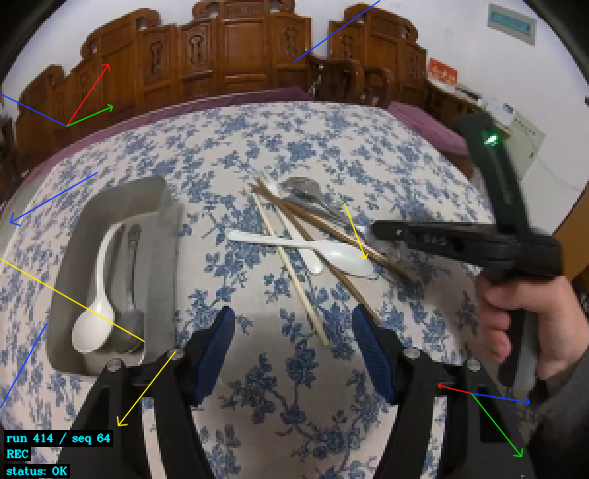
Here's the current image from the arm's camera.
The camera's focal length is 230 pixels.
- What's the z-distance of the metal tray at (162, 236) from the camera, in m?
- It's about 0.179 m away.
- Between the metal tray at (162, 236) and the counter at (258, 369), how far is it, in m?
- Close to 0.140 m.
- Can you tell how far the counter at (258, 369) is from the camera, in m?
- Depth: 0.158 m.
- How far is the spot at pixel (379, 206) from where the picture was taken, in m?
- It's about 0.279 m away.
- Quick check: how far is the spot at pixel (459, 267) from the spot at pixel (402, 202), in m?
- Best guess: 0.122 m.
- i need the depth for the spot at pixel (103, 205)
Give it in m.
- I'd say 0.205 m.
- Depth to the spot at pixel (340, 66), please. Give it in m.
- The depth is 0.603 m.
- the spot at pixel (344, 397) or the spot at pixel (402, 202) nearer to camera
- The spot at pixel (344, 397), it seems.
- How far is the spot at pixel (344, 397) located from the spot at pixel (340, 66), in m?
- 0.910 m or so.
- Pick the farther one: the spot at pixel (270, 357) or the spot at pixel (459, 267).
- The spot at pixel (459, 267) is the farther one.
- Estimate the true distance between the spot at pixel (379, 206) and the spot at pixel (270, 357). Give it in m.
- They're about 0.224 m apart.
